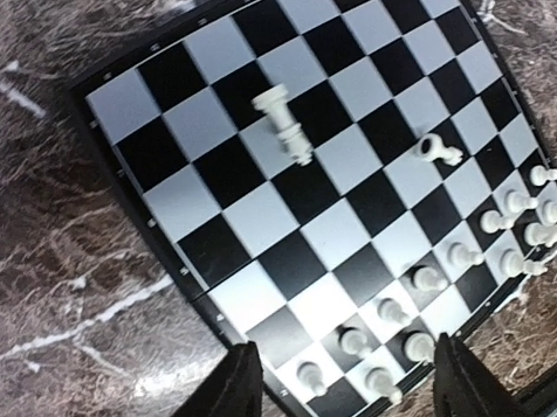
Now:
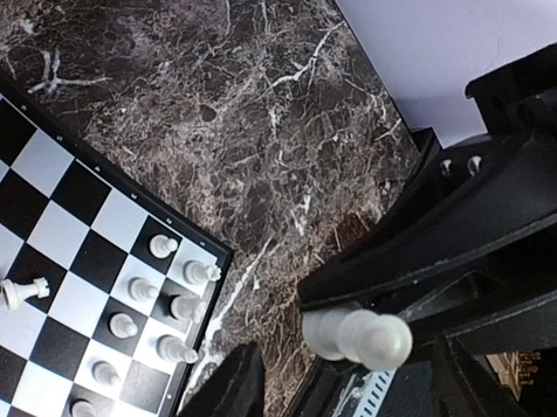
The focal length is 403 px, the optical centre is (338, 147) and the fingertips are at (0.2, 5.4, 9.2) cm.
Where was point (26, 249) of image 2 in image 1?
[448, 122]
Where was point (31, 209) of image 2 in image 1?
[460, 95]
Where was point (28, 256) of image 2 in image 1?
[448, 128]
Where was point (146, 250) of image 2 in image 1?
[527, 174]
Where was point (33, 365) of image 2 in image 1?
[409, 216]
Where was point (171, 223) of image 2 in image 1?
[549, 163]
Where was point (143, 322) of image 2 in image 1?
[503, 229]
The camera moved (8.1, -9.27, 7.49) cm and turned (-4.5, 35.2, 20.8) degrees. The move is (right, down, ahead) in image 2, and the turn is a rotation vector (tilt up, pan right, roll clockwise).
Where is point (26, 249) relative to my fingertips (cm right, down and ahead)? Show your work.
Same point in image 1: (448, 122)
Lens distortion: too large to triangulate
Depth by eye: about 18.1 cm
Right of the camera: about -18.3 cm
Down from the camera: about 6.0 cm
Offset = (right, down, depth) - fingertips = (-18.3, 6.0, 18.1) - (0.2, 5.4, 9.2) = (-18.5, 0.6, 8.9) cm
Would the fingertips close on that exact spot? no
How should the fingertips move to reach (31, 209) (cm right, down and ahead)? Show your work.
Same point in image 1: (460, 95)
Lens distortion: too large to triangulate
Depth by eye: about 19.0 cm
Right of the camera: about -18.4 cm
Down from the camera: about 3.7 cm
Offset = (right, down, depth) - fingertips = (-18.4, 3.7, 19.0) - (0.2, 5.4, 9.2) = (-18.6, -1.7, 9.8) cm
Would the fingertips close on that exact spot? no
